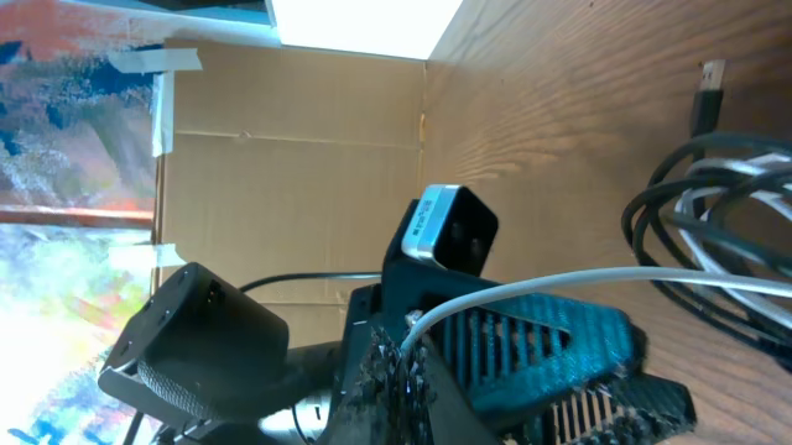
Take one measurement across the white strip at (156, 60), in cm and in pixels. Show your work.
Physical size ≈ 18.4 cm
Edges: (111, 63), (198, 58)
Size in pixels = √((198 − 111)² + (63 − 58)²) = 87 px
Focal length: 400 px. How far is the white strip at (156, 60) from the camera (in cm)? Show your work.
Depth = focal length × physical size ÷ size in pixels = 400 × 18.4 ÷ 87 = 84.6 cm
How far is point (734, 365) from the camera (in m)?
0.219
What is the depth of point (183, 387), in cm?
16.4
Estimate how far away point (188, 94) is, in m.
0.892
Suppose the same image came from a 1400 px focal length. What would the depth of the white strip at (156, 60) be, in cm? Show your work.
Depth = focal length × physical size ÷ size in pixels = 1400 × 18.4 ÷ 87 = 296.1 cm
